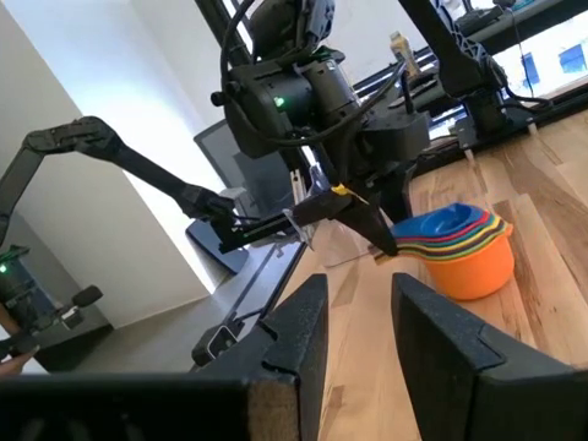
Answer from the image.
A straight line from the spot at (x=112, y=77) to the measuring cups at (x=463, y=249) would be 3397 mm long.
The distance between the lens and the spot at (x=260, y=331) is 71 mm.
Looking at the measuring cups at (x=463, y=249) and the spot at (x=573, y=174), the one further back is the spot at (x=573, y=174).
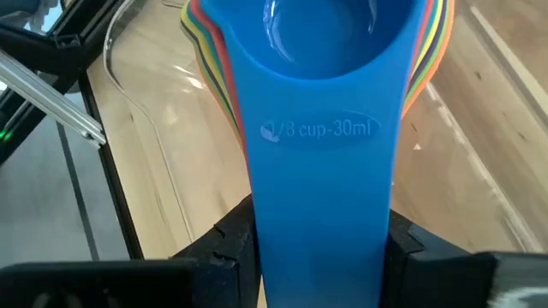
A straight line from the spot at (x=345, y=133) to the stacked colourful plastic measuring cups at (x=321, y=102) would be 9 mm long.
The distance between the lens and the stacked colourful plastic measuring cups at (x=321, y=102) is 65 mm.
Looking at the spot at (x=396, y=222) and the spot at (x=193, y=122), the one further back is the spot at (x=193, y=122).
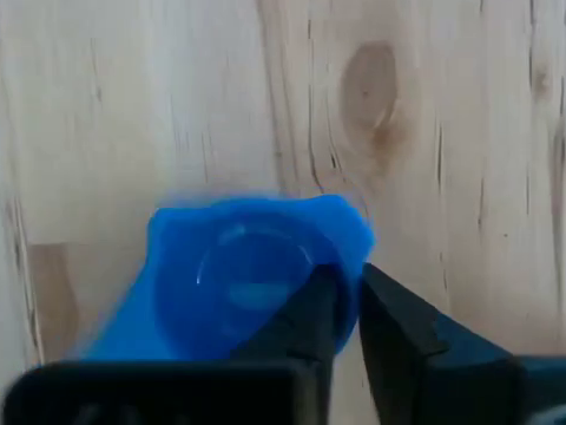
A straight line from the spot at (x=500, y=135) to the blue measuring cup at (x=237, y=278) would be 90 mm long.
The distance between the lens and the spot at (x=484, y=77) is 108 mm.
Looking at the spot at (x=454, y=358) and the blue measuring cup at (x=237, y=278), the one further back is the blue measuring cup at (x=237, y=278).
